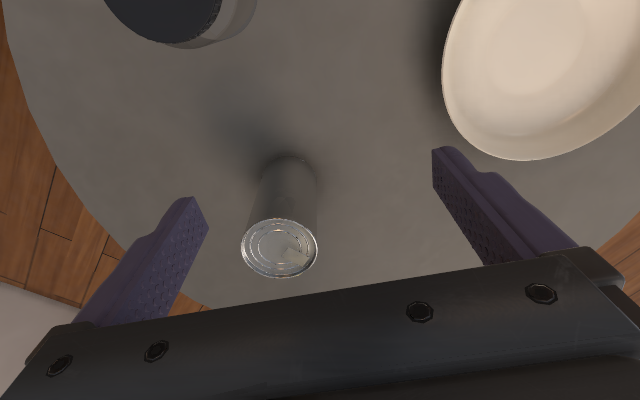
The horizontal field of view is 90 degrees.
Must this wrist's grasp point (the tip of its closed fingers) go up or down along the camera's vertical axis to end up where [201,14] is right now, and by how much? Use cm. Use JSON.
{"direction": "up", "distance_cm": 11.7}

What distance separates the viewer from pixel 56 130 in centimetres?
38.0

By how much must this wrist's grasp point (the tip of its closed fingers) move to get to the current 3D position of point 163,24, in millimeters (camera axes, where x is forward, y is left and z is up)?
(59, 100, 112)

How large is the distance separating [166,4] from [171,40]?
21mm

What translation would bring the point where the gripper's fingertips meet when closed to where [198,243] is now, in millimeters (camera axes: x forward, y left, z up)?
(-6, 52, -24)

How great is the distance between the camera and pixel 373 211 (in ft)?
1.455

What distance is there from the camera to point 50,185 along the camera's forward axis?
1.187 m

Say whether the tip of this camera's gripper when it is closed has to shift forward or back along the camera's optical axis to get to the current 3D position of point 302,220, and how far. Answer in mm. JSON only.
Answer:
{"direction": "forward", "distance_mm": 140}

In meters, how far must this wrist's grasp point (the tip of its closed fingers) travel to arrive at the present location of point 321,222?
0.301

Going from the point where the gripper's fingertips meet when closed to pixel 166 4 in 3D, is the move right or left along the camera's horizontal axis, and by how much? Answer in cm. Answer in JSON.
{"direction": "left", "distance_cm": 9.5}

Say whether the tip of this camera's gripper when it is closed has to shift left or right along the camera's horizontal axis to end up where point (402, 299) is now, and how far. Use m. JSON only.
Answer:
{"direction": "right", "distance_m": 0.019}

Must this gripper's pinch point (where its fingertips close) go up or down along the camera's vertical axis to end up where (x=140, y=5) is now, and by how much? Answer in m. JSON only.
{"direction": "up", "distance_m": 0.121}

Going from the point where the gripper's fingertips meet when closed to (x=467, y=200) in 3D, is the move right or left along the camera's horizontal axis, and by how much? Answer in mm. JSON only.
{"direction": "right", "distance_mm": 53}

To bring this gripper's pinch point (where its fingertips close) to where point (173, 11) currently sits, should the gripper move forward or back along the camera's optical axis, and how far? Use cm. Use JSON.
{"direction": "forward", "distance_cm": 5.6}

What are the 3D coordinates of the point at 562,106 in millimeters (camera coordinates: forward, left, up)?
(359, -271, 104)

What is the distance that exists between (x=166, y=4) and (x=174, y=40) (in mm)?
21

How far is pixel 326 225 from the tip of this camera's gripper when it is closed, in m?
0.305

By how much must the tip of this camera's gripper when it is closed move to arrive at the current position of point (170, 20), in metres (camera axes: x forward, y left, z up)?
(0.058, 0.095, 0.114)

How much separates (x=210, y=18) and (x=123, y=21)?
2.23 inches

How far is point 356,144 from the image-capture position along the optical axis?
15.50 inches
